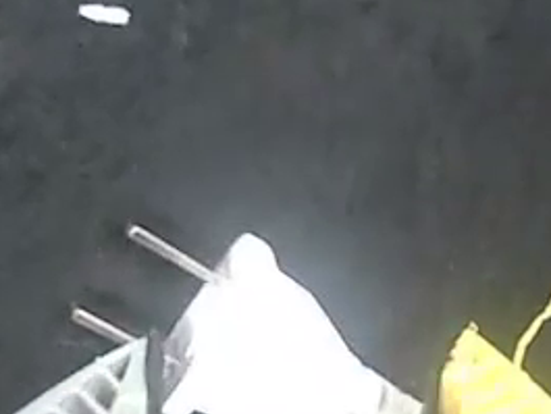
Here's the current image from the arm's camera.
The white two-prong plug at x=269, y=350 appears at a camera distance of 12.2 centimeters.
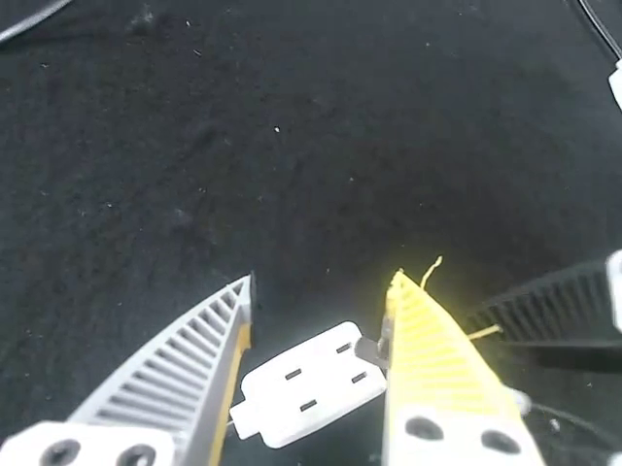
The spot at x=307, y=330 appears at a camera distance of 19.4 centimeters.
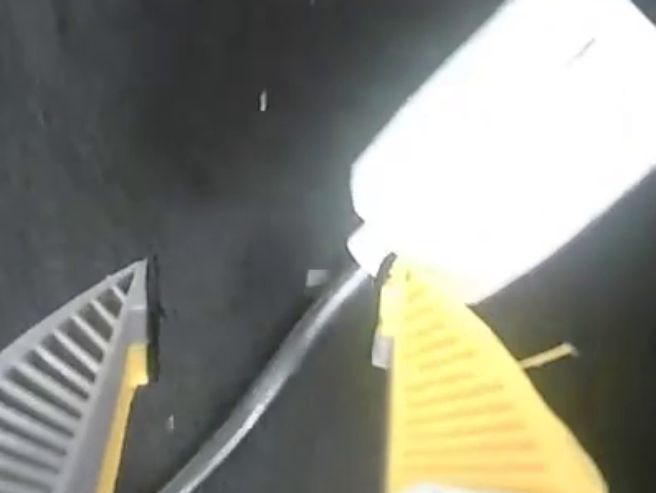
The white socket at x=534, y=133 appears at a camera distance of 11.8 centimeters.
